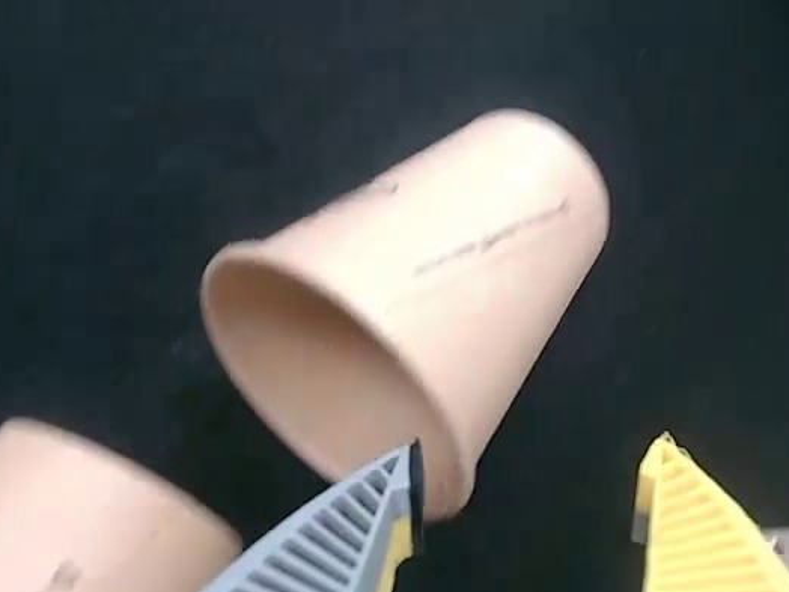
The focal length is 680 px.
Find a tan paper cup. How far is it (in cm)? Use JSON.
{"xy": [389, 320], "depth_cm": 11.9}
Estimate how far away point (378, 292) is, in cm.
12.1
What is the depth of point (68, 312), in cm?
16.6
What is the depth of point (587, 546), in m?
0.204
